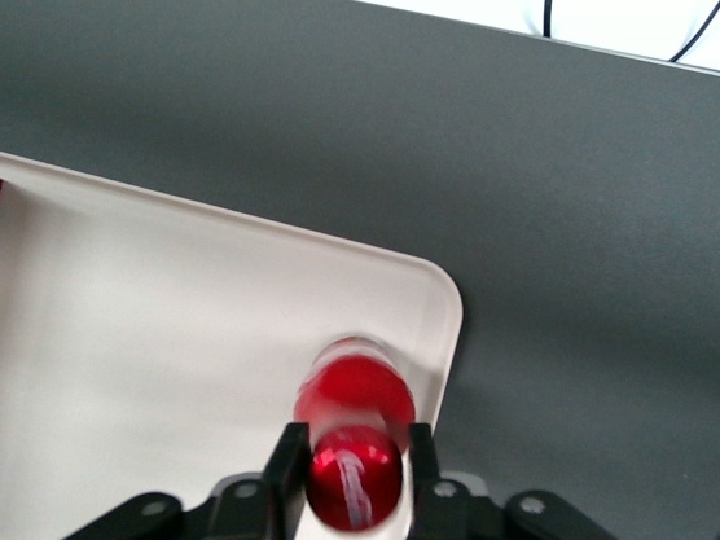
Comparing the surface at (203, 29) and the surface at (486, 516), the smaller distance from the camera belongs to the surface at (486, 516).
In the real scene, the surface at (65, 368) and the surface at (74, 144) are separated by 153 millimeters, point to point.
From the lens, the surface at (74, 144) is about 353 millimeters away.
The distance between the lens and the surface at (65, 368) is 339 millimeters.
